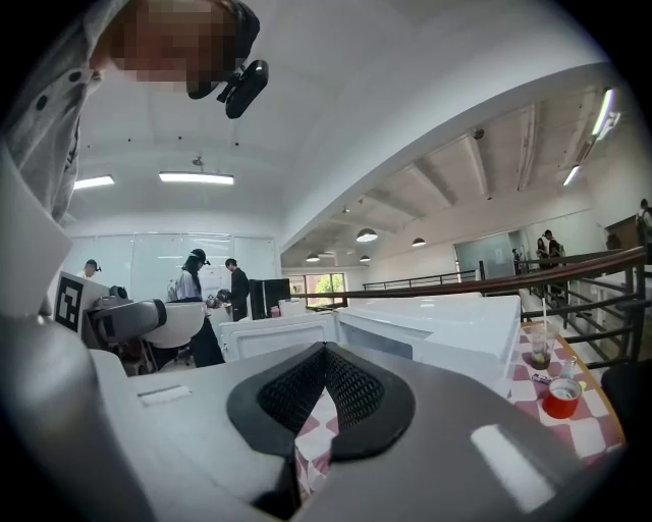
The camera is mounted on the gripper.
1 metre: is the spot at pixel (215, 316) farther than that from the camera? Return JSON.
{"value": true}
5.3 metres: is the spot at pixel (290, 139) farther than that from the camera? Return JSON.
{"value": false}
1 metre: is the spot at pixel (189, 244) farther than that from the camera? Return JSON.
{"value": true}
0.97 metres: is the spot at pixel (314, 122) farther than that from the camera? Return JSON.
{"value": true}
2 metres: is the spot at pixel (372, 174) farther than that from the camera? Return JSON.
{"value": false}
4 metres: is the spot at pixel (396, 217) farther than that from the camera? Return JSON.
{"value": true}
